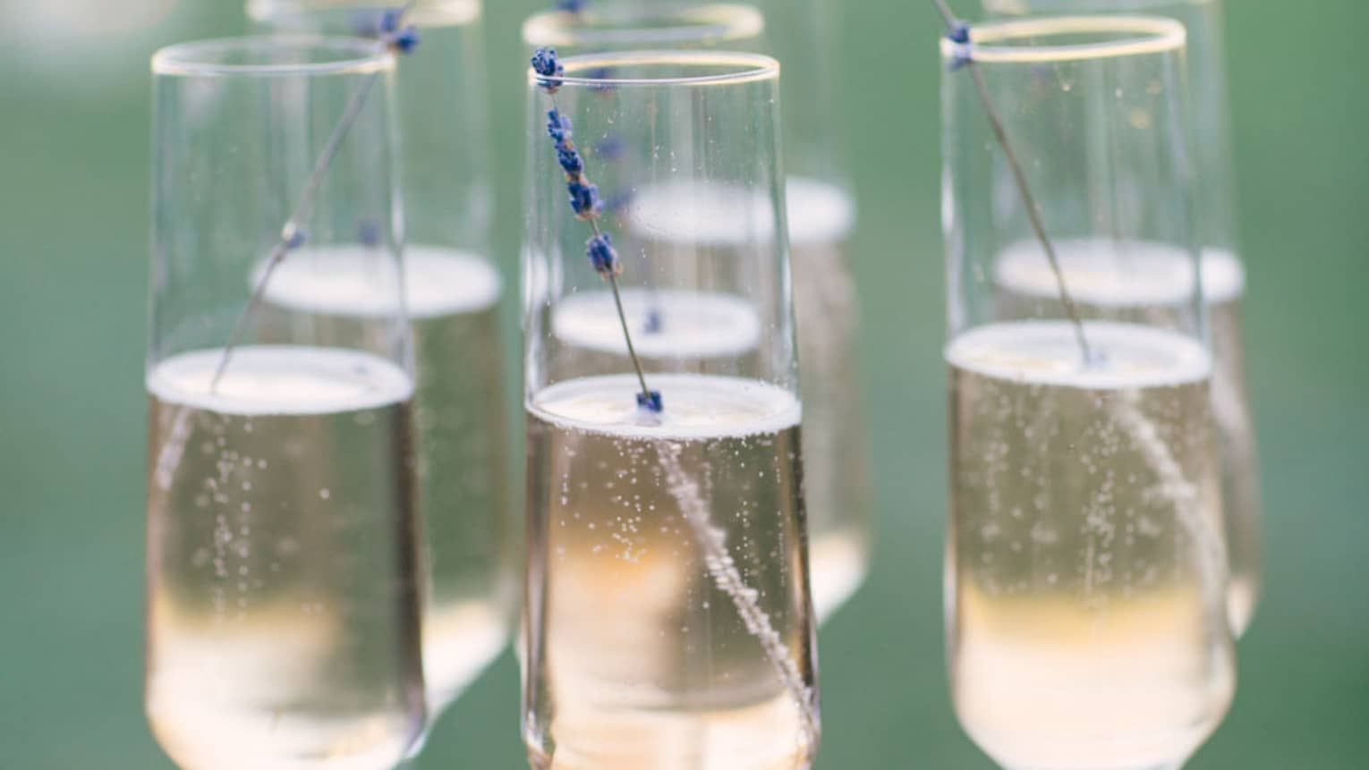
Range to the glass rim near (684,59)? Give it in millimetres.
About 546 millimetres
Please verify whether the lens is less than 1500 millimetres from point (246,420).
Yes
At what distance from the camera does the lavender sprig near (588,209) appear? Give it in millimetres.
About 529 millimetres
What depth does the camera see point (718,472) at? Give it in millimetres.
About 535 millimetres
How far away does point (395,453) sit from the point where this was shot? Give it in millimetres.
About 606 millimetres
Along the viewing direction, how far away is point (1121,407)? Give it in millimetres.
About 602 millimetres
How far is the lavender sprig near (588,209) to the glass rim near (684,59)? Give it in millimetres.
About 40 millimetres
